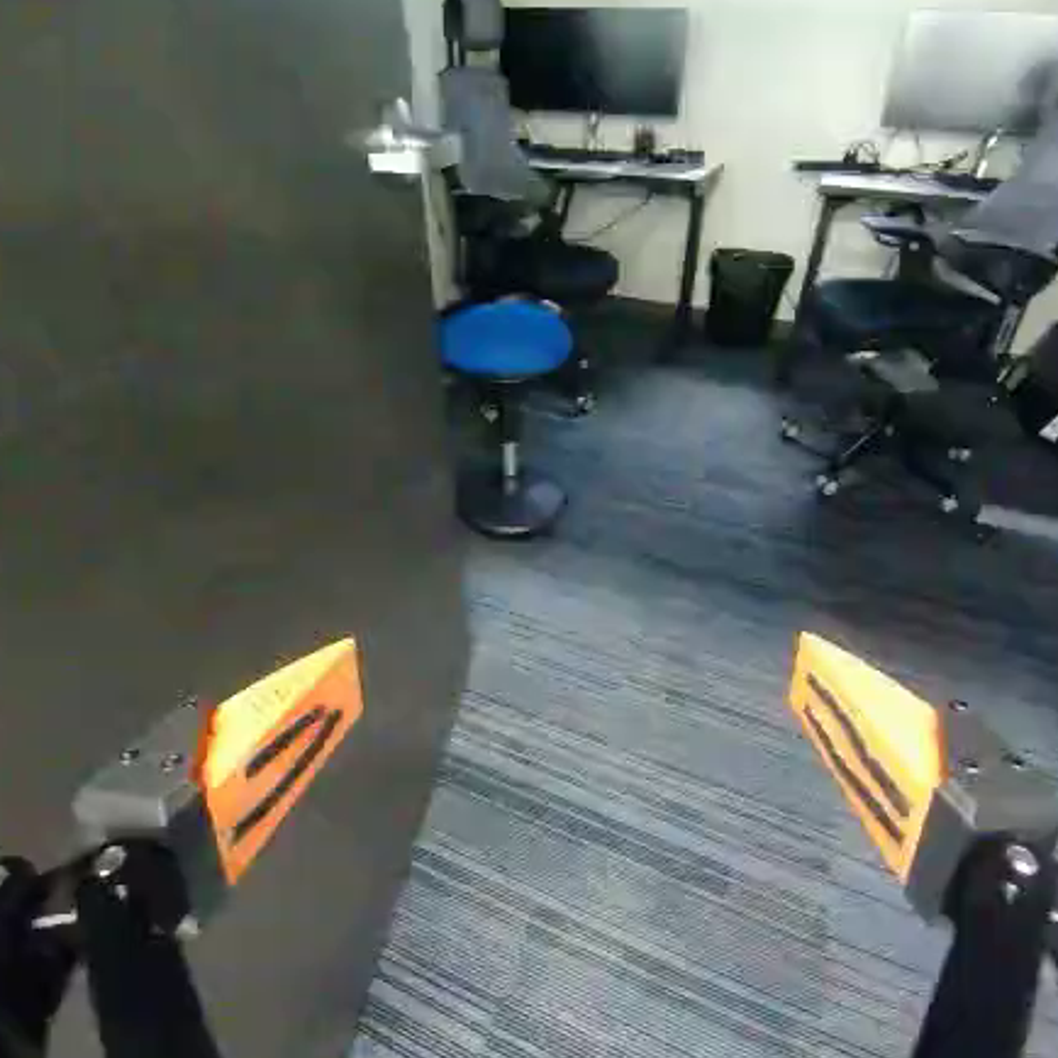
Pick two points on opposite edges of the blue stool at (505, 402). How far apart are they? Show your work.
Real size ≈ 59.9 cm
Endpoints: (505, 301), (505, 537)
Size in pixels = 537 - 301 = 236 px
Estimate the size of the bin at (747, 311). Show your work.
Real size ≈ 39.4 cm
Endpoints: (745, 344), (753, 252)
Size in pixels = √((753 - 745)² + (344 - 252)²) = 92 px
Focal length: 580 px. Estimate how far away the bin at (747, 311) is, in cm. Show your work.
Depth = focal length × real size / size in pixels = 580 × 39.4 / 92 = 248.4 cm
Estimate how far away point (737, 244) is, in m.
2.725
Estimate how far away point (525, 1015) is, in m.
0.804
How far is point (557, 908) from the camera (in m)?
0.910
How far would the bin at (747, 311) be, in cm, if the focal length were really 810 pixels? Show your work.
Depth = focal length × real size / size in pixels = 810 × 39.4 / 92 = 346.9 cm
